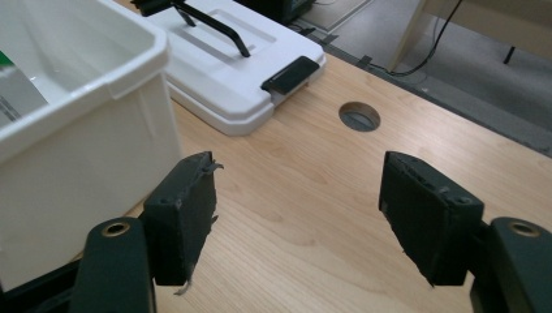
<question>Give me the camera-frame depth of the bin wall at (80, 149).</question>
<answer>Around 16.2 centimeters.</answer>
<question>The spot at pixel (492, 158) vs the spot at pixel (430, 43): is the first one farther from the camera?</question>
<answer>Nope.</answer>
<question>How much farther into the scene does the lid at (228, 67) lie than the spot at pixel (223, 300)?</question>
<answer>Around 11.3 centimeters.</answer>
